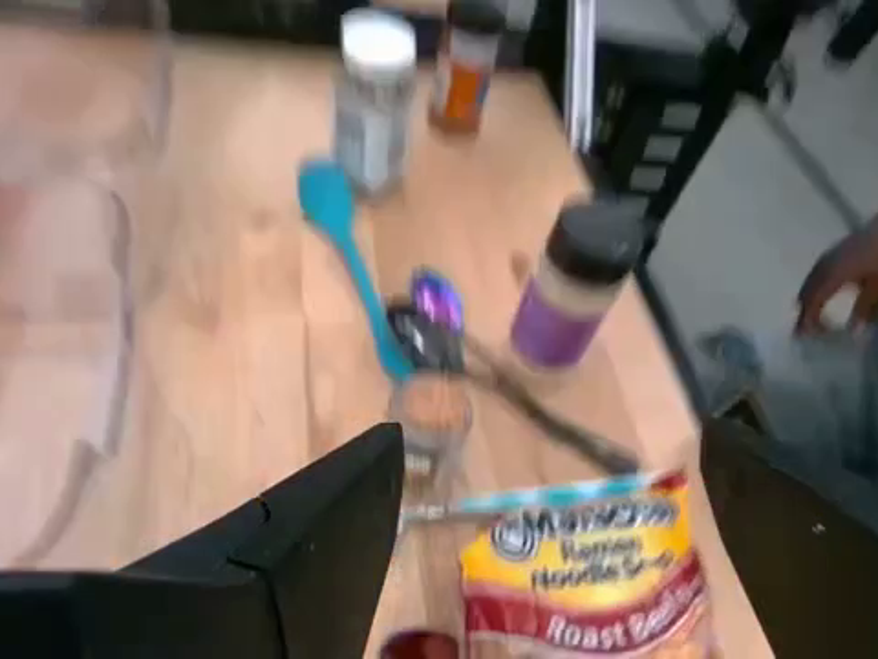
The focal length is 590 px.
Figure out if the end effector must move up or down in its own image frame to point at the packet at column 582, row 573.
Answer: down
Along the line the hand is pointing, how far ahead of the fingertips does the packet at column 582, row 573 lie? Give it in meters.
Answer: 0.099
Does the end effector need a leftward or rightward shift to align with the packet at column 582, row 573?
Answer: right
